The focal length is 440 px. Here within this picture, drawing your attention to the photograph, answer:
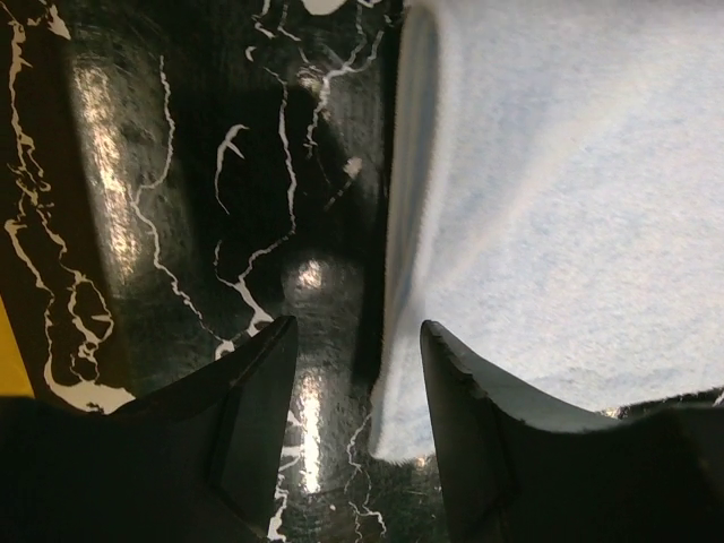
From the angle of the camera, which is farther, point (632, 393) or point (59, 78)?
point (632, 393)

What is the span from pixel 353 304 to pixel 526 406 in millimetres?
99

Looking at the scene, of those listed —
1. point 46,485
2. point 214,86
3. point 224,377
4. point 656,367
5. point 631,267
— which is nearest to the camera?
point 46,485

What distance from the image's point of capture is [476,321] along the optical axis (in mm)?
175

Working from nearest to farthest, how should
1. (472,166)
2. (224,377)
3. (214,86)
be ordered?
(224,377)
(214,86)
(472,166)

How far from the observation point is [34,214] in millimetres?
123

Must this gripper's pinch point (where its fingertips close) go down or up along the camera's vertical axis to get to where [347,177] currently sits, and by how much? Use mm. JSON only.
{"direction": "up", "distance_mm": 52}

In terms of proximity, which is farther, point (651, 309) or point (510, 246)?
point (651, 309)

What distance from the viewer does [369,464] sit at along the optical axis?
0.218 metres

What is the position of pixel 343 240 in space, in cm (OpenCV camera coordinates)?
(-0.7, -1.2, 15.5)

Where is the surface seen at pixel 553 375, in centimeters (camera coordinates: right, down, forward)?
(8.6, 4.5, 19.9)

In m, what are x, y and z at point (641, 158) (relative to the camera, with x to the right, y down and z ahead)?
(0.102, -0.043, 0.159)

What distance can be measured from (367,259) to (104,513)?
4.83 inches

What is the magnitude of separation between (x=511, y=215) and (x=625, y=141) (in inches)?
1.86

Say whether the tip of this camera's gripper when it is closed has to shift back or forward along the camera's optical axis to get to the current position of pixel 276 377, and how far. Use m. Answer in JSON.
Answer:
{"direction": "back", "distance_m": 0.034}

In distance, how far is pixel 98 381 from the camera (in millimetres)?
153

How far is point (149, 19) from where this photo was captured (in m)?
0.110

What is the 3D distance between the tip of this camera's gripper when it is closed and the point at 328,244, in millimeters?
32

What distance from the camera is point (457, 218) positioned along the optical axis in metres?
0.152

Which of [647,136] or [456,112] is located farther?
[647,136]

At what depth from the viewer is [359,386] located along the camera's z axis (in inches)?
7.51

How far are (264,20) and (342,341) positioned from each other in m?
0.113

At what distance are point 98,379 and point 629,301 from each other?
0.215 metres

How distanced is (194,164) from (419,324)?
0.097 meters

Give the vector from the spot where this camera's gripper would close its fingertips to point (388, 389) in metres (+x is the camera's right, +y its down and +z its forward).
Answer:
(0.012, 0.026, 0.027)

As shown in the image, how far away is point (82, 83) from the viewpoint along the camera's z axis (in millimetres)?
112

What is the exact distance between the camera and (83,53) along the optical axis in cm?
10.9
